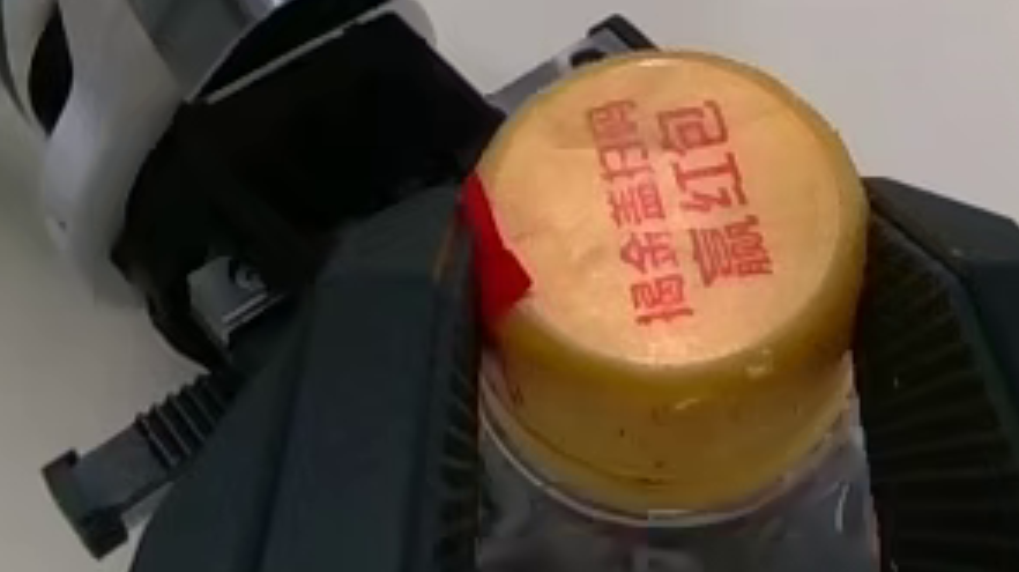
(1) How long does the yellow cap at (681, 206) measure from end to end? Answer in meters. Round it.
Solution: 0.03 meters.
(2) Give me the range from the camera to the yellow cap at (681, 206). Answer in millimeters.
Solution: 94 millimeters.
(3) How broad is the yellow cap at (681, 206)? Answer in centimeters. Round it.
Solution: 2 centimeters.
